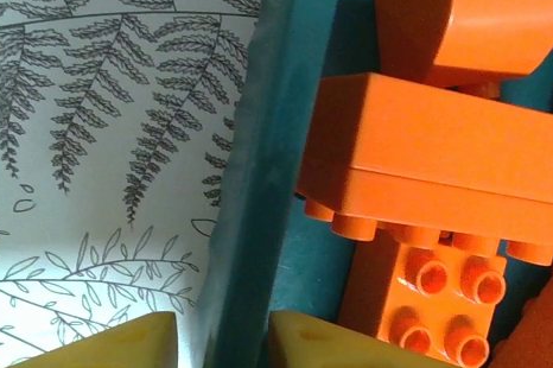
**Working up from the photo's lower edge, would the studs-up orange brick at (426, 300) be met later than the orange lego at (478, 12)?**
no

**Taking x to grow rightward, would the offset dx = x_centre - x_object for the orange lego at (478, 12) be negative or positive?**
negative

